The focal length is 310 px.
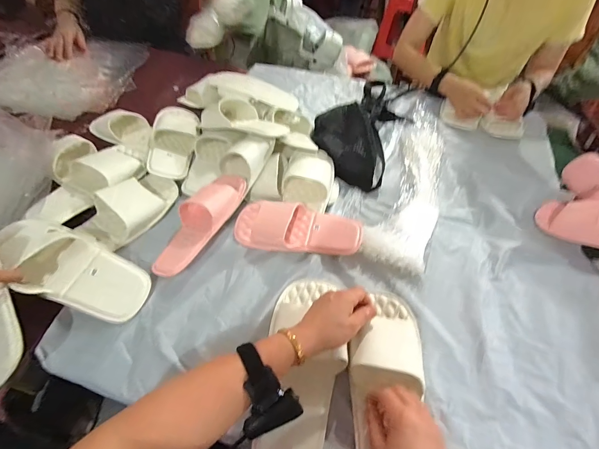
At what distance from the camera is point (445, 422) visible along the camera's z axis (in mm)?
417

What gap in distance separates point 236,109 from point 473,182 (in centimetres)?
57.7

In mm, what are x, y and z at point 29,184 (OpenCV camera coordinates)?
(-529, -77, 614)

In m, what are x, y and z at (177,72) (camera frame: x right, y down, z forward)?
(-0.392, -0.490, 1.017)

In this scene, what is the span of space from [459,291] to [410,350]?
0.16 m

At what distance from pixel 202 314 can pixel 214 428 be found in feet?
0.65

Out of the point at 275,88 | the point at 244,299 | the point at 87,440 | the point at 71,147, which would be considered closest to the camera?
the point at 87,440

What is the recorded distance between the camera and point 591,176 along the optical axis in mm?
693

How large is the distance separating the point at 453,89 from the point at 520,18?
296 millimetres

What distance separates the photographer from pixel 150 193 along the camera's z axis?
627mm

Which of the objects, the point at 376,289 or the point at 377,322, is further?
the point at 376,289

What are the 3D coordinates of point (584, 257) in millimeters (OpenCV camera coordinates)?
(549, 65, 607)

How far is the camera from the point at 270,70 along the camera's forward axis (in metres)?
1.00

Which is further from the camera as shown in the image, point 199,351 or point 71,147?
point 71,147

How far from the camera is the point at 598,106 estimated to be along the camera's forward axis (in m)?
0.81

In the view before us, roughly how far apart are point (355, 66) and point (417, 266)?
105.8 cm

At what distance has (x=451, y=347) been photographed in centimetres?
48.6

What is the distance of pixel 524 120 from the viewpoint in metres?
0.88

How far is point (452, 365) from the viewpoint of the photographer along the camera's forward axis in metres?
0.47

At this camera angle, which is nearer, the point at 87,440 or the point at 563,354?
the point at 87,440

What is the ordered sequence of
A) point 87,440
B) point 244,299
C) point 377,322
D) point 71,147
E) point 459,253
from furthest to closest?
point 71,147, point 459,253, point 244,299, point 377,322, point 87,440

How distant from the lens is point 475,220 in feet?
2.10

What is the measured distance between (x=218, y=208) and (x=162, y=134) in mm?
286
